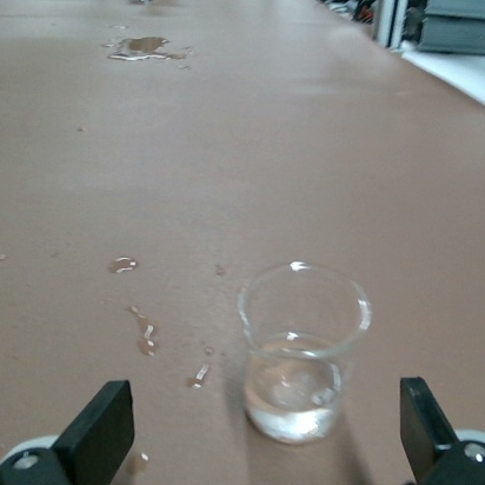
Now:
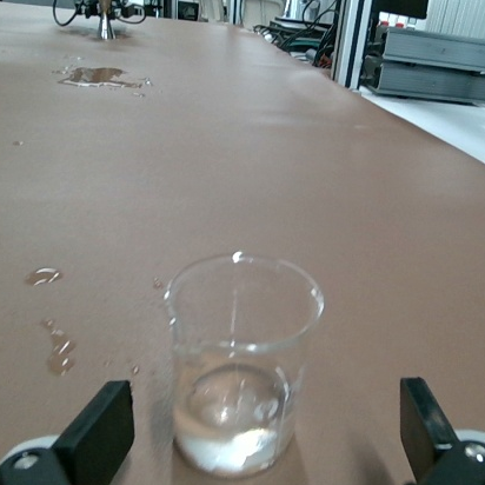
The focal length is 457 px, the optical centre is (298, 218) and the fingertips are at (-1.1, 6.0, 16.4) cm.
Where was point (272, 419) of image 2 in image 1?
[327, 403]
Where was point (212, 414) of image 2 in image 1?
[277, 396]
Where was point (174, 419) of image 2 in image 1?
[245, 396]
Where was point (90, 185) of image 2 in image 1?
[150, 171]
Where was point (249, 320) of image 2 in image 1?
[307, 320]
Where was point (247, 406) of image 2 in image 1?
[306, 391]
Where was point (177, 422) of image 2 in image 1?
[248, 398]
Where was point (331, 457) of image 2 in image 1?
[375, 429]
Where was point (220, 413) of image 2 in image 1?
[284, 395]
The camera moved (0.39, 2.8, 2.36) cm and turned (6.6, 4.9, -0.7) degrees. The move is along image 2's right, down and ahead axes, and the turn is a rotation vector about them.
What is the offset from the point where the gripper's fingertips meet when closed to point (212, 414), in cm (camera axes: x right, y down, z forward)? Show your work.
Same point in image 1: (277, 396)
Lens distortion: small
Corrected for the turn = (277, 396) rotated by (-6.6, -4.9, 0.7) degrees = (233, 461)
Disparity in y = 461 − 414 = 47 px
Pixels from centre = 461 − 218 = 243 px
Depth = (focal length × move down − pixels from centre × move ahead) / disparity = (457 × 2.8 − 243 × 2.36) / 47 = (1279.6 − 573.48) / 47 = 706.12 / 47 = 15.0 cm
Right of the camera = (x − centre x) × depth / focal length = (212 − 298) × 15.0 / 457 = -2.8 cm
Down from the camera = (y − centre y) × depth / focal length = (414 − 218) × 15.0 / 457 = 6.4 cm
Offset = (right, down, depth) − fingertips = (-2.8, 6.4, 15.0) − (-1.1, 6.0, 16.4) = (-1.7, 0.4, -1.4) cm
Between the fingers? yes
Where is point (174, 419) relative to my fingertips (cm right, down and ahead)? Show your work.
Same point in image 1: (245, 396)
Lens distortion: small
Corrected for the turn = (245, 396) rotated by (-6.6, -4.9, 0.7) degrees = (198, 462)
Disparity in y = 462 − 419 = 43 px
Pixels from centre = 462 − 218 = 244 px
Depth = (focal length × move down − pixels from centre × move ahead) / disparity = (457 × 2.8 − 244 × 2.36) / 43 = (1279.6 − 575.84) / 43 = 703.76 / 43 = 16.4 cm
Right of the camera = (x − centre x) × depth / focal length = (174 − 298) × 16.4 / 457 = -4.4 cm
Down from the camera = (y − centre y) × depth / focal length = (419 − 218) × 16.4 / 457 = 7.2 cm
Offset = (right, down, depth) − fingertips = (-4.4, 7.2, 16.4) − (-1.1, 6.0, 16.4) = (-3.3, 1.2, 0.0) cm
Between the fingers? maybe
